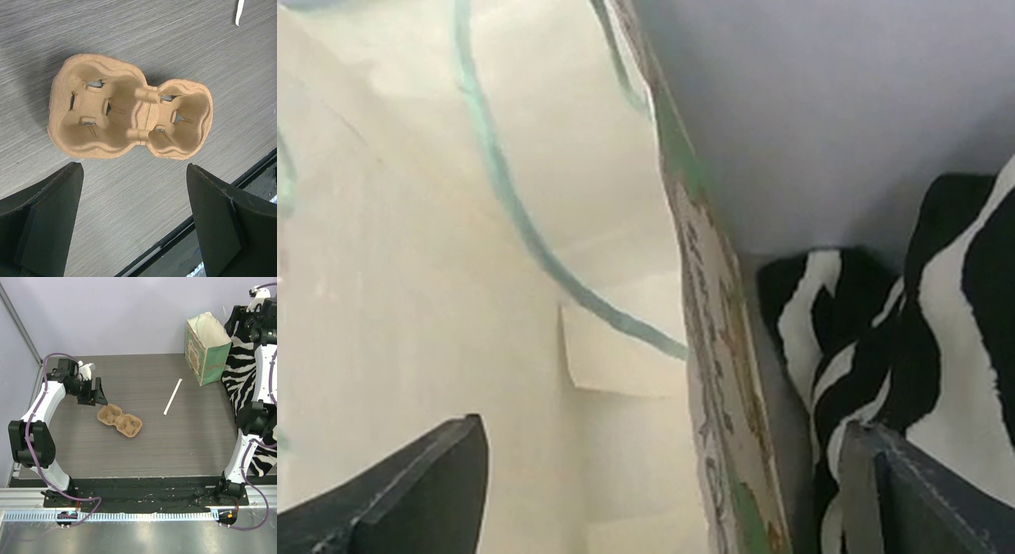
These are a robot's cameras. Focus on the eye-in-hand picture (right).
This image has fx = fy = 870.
tool tip to the mint-green paper bag at (411, 363): 18.2 centimeters
